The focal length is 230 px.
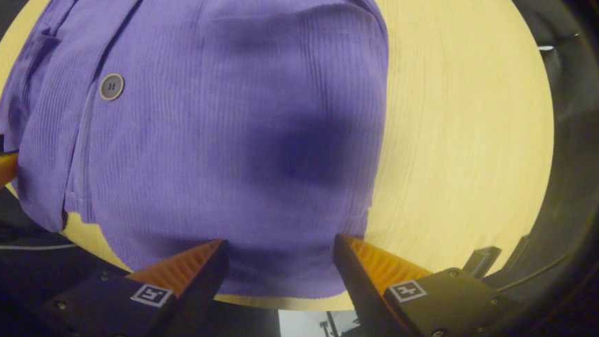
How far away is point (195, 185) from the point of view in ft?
0.436

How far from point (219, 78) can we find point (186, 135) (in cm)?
4.6

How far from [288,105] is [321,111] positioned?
0.80 inches

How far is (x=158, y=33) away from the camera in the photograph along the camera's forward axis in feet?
0.361

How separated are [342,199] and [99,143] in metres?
0.186

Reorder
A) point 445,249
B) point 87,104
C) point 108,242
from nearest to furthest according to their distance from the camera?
point 87,104, point 108,242, point 445,249

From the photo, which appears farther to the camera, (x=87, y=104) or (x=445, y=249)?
(x=445, y=249)

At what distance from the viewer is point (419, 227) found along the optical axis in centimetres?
17.1

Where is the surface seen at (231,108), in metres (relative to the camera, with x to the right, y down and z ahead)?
(-0.041, -0.041, 0.126)

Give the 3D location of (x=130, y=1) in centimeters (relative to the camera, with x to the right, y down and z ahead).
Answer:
(-14.9, -16.7, 9.8)

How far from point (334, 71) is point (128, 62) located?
0.152 meters

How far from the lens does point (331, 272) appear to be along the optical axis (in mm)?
161

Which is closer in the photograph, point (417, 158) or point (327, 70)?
point (327, 70)

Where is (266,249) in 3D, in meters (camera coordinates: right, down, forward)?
(-0.022, 0.065, 0.147)

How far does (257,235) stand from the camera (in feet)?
0.472

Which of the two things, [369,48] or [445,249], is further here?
[445,249]

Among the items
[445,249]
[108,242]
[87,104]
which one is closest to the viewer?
[87,104]

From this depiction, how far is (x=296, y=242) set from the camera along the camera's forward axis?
0.486 feet

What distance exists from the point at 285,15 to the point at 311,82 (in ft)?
0.186

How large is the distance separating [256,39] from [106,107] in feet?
0.416

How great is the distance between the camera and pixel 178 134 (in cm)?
12.6

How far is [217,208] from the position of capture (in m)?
0.137

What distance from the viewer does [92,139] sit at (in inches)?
4.56
